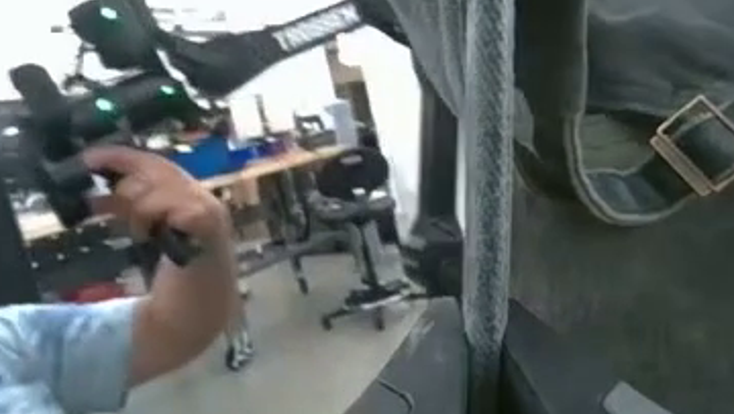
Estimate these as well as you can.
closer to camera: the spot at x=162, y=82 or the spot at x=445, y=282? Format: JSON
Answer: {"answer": "spot at x=162, y=82"}
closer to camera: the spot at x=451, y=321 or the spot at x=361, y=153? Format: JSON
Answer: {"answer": "spot at x=451, y=321"}
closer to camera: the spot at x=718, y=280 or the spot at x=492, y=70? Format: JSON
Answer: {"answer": "spot at x=492, y=70"}
